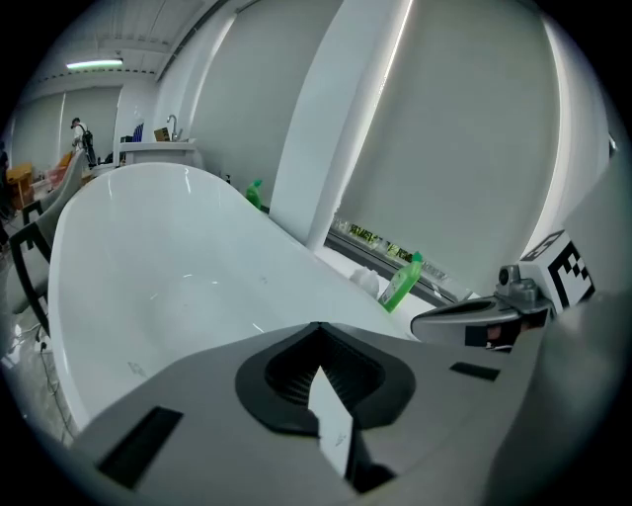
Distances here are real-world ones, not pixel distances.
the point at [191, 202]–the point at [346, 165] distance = 0.718 m
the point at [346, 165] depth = 0.478 m
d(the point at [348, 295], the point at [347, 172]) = 0.434 m
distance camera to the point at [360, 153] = 0.491 m
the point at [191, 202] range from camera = 0.574 m
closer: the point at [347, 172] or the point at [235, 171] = the point at [347, 172]
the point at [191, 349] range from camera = 0.393 m
